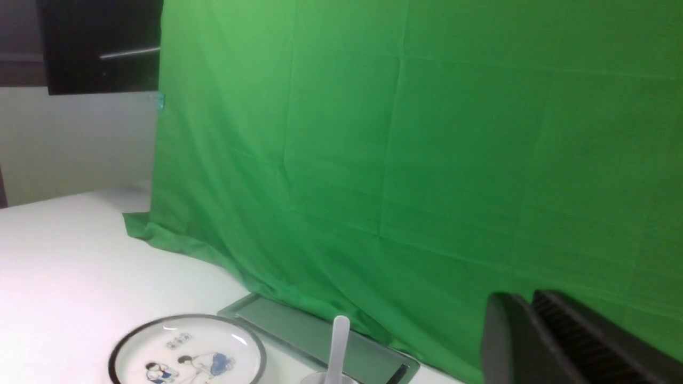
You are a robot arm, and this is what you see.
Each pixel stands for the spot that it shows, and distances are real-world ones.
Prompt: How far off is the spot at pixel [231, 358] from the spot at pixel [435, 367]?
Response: They're about 11.3 inches apart.

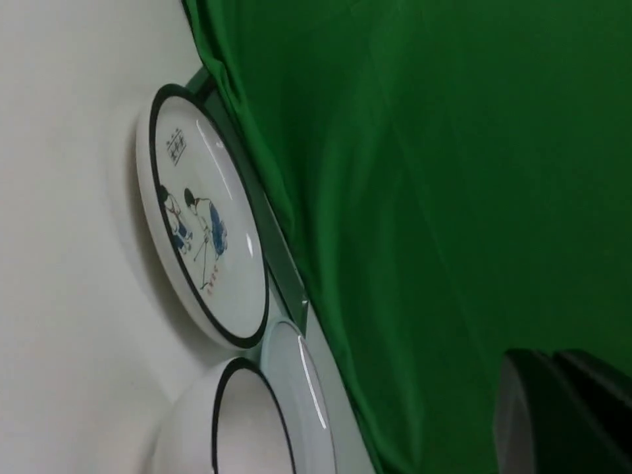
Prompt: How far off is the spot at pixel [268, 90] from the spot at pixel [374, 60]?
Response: They're about 4.4 inches apart.

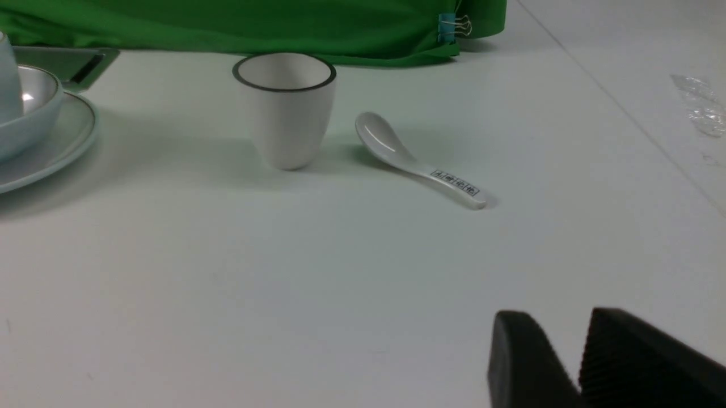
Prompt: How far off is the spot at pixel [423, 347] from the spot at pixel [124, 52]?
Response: They're about 19.9 inches apart.

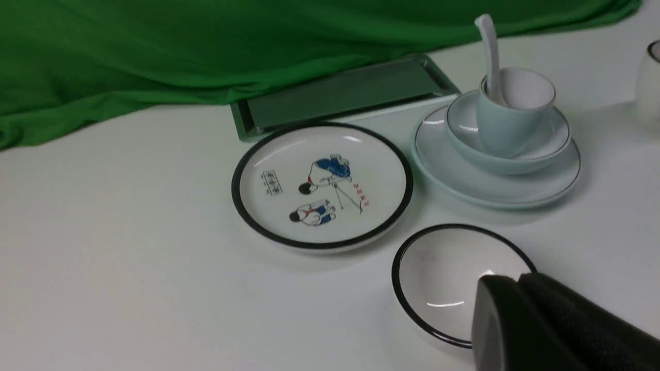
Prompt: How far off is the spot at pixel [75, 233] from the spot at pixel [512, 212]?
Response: They're about 17.4 inches apart.

